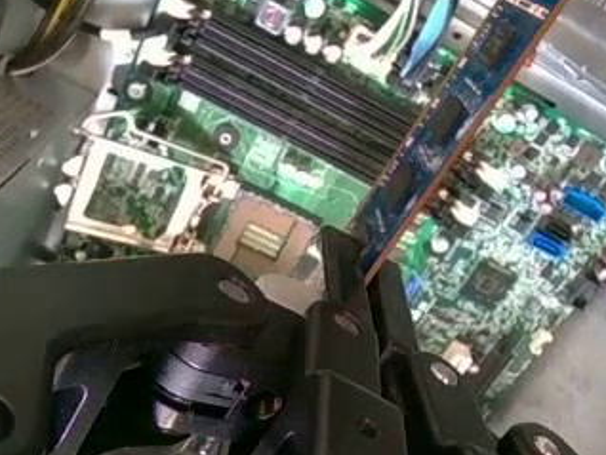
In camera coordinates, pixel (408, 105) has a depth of 0.338 metres.
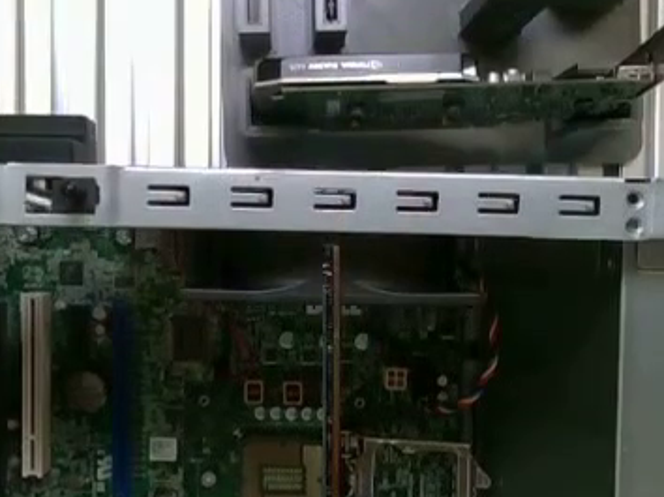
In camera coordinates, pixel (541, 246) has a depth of 0.286 metres.
